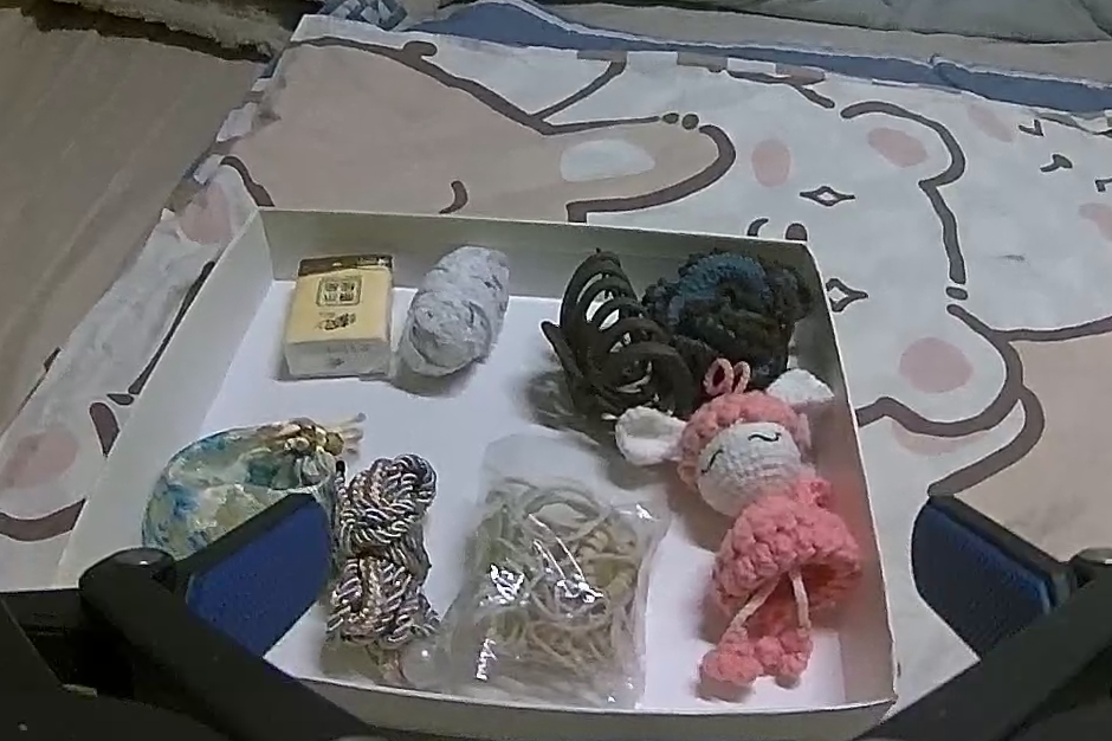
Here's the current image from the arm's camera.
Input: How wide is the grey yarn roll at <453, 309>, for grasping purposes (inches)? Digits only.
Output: 1.9
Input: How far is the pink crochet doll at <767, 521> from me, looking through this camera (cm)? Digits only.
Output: 33.7
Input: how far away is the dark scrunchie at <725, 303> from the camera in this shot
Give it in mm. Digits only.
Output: 435
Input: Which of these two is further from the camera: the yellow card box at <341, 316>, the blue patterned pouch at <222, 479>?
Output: yellow card box
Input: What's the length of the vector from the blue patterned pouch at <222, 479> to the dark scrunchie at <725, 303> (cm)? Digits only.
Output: 25.0
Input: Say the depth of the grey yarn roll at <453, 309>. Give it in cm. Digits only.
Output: 42.6
